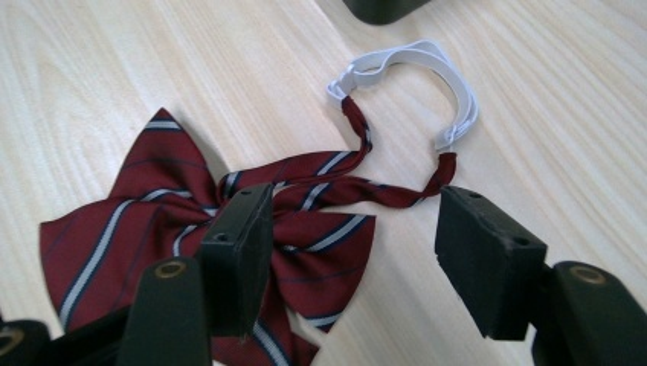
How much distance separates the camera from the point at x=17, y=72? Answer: About 0.182 m.
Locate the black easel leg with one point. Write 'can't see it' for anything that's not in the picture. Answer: can't see it
